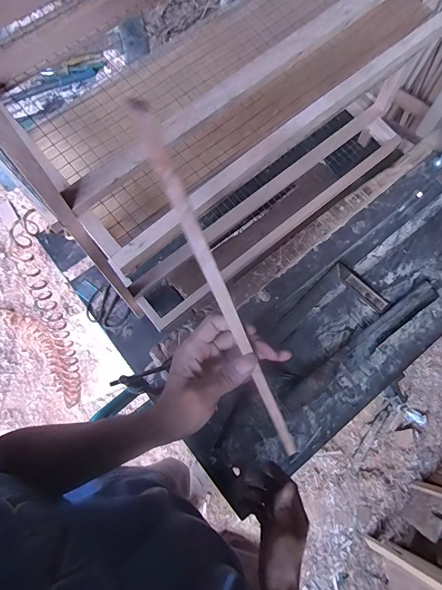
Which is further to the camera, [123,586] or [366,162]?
[366,162]

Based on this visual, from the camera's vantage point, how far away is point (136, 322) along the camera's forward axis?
2.579 ft

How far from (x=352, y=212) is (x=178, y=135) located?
50.6cm

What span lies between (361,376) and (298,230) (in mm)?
316

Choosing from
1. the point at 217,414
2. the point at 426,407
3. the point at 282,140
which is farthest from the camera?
the point at 426,407

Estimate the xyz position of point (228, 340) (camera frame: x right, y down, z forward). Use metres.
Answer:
(0.007, 0.043, 0.361)

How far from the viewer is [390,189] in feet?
2.731

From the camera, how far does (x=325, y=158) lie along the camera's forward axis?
0.833m

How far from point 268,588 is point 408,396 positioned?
1.180 meters

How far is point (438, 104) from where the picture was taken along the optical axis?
1.436 metres

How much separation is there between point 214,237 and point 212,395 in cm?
44.0

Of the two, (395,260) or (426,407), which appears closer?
(395,260)

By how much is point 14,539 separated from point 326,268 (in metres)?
0.708

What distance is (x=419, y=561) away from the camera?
1.196m

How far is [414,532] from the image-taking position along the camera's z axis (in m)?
1.303

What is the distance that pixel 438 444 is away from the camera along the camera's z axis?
138.5 cm

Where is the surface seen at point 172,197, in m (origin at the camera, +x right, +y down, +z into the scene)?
(-0.029, -0.058, 0.227)

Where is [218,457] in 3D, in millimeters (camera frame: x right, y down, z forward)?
(-4, 300, 704)

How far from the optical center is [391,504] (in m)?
1.335

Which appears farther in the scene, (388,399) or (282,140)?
(388,399)

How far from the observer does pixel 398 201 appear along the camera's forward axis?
83.4 centimetres

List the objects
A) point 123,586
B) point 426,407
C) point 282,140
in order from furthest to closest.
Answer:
point 426,407 > point 282,140 > point 123,586

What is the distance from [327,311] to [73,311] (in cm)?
111.4
